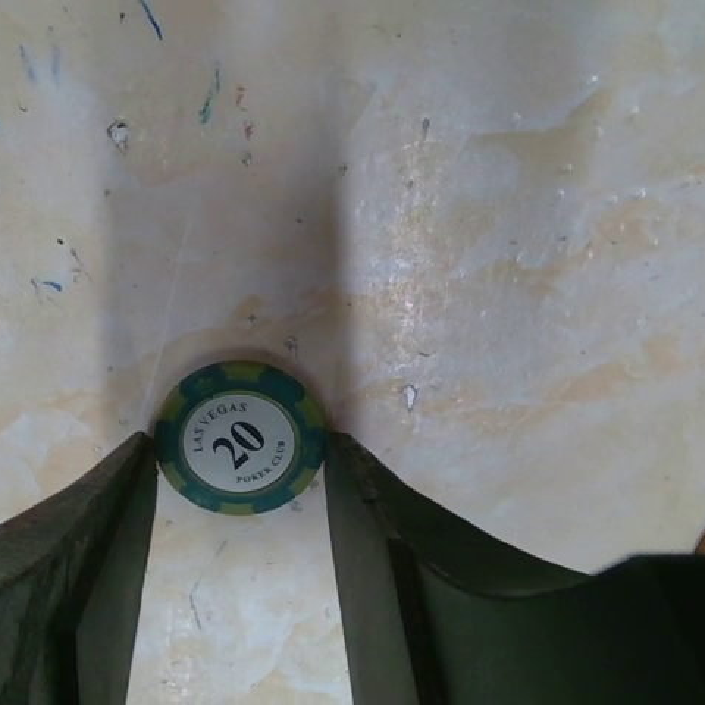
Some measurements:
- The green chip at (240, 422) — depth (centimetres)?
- Estimated at 14 cm.
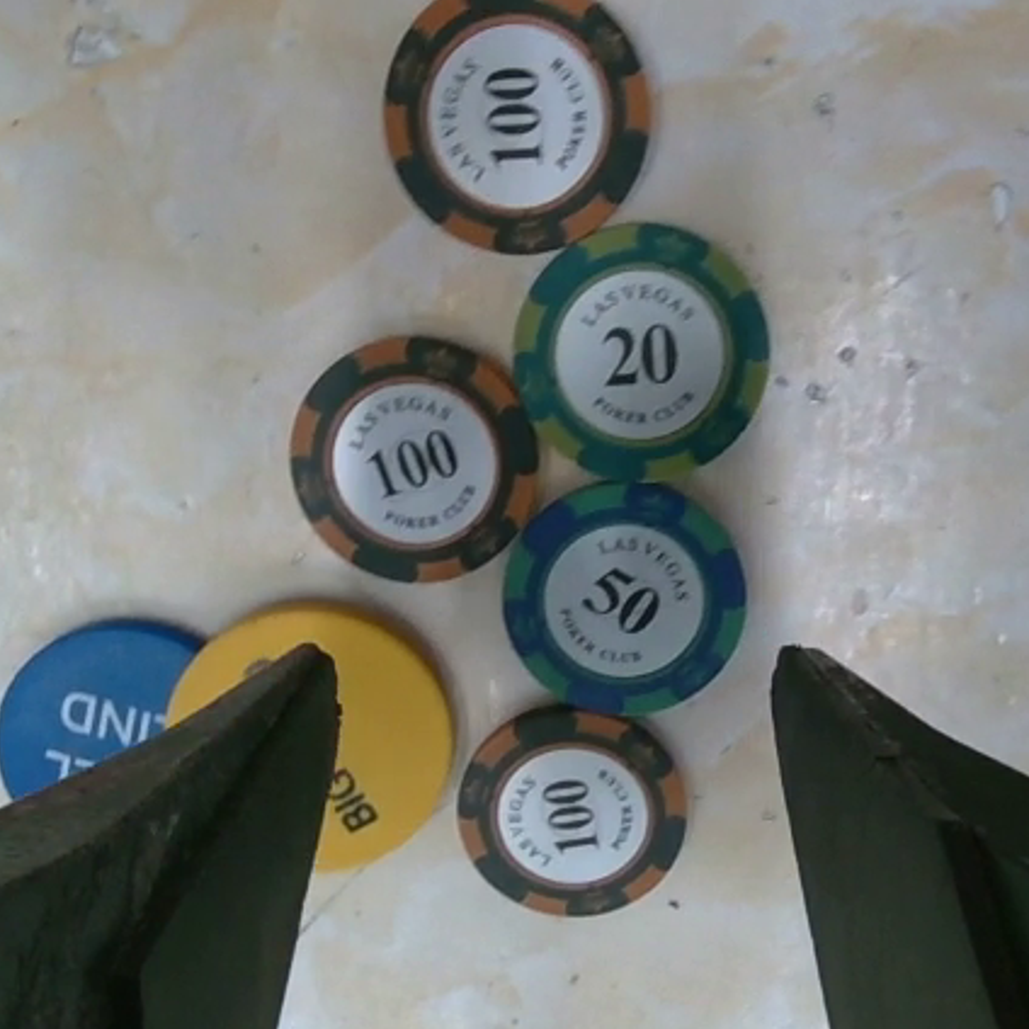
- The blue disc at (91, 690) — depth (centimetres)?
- Estimated at 18 cm.
